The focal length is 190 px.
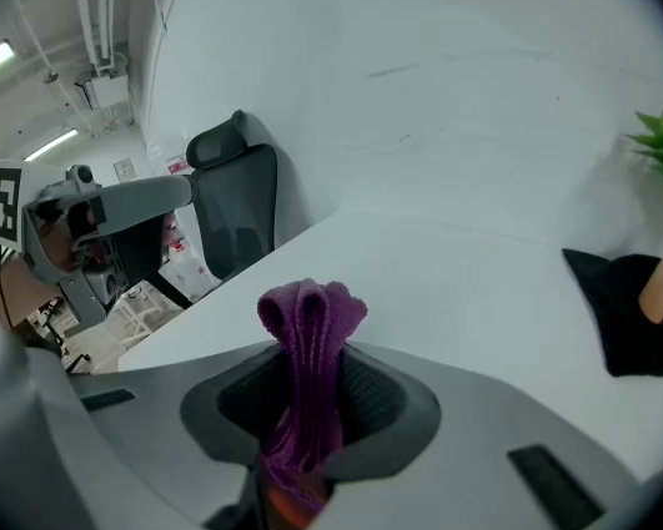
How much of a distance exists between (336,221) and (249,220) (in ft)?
1.177

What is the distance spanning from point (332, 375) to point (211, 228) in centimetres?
84.6

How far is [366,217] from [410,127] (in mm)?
222

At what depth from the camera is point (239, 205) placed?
0.627 m

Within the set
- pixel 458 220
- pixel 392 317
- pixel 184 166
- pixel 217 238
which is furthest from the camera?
pixel 184 166

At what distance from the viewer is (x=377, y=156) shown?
361 millimetres

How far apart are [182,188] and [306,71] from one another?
1.494 ft

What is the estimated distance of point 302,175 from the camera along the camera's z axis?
0.527 metres

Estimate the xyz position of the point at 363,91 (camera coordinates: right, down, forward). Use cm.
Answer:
(7.1, -34.3, 28.6)

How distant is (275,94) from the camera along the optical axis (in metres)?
0.395

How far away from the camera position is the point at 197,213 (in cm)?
73.0

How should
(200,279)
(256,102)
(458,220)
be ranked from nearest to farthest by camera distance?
(458,220) < (256,102) < (200,279)

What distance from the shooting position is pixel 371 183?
1.349ft

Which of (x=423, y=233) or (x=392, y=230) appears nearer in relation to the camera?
(x=423, y=233)

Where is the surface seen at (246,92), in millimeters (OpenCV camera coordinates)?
(-276, -568, 441)

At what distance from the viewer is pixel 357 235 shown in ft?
1.280

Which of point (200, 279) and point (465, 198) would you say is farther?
point (200, 279)

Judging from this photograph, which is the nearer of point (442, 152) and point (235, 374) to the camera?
point (235, 374)

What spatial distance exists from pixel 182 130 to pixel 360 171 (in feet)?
4.677

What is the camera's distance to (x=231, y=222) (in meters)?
0.672

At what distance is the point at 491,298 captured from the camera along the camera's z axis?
20.1 cm

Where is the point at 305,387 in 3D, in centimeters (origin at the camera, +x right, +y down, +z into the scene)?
(-1.3, 6.7, 9.5)

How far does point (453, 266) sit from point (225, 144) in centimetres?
76.5
